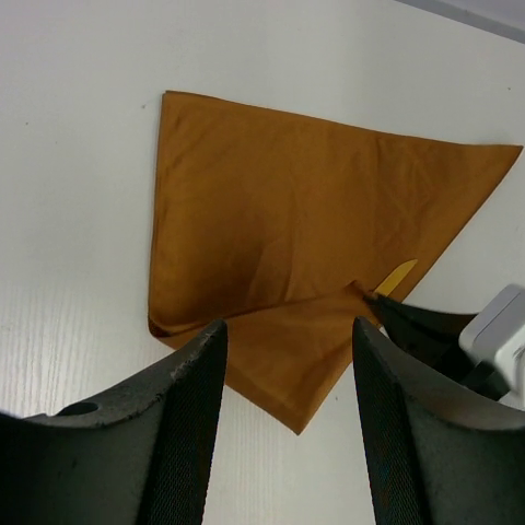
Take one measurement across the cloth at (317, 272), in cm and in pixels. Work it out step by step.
Physical span ~ 34.0 cm
Opposite edges: (292, 429), (341, 125)
Apparent span = sqrt((341 - 292)**2 + (429 - 125)**2) = 308 px
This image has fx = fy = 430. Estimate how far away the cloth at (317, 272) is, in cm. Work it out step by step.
Distance from the camera = focal length * physical span / apparent span = 430 * 34.0 / 308 = 47.5 cm
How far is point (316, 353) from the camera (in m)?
0.456
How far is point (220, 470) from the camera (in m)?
0.412
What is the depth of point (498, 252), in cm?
56.3
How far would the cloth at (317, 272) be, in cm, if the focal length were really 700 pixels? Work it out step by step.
Distance from the camera = focal length * physical span / apparent span = 700 * 34.0 / 308 = 77.3 cm
